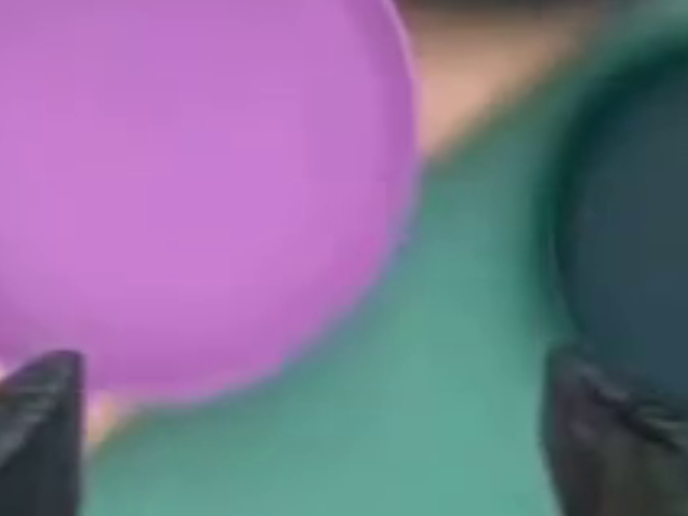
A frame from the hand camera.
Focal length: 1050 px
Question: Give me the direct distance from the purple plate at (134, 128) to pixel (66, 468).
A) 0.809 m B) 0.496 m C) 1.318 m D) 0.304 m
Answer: D

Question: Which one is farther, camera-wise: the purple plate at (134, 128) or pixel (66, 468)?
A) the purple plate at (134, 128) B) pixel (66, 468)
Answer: A

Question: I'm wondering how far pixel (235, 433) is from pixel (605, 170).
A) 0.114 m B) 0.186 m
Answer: B

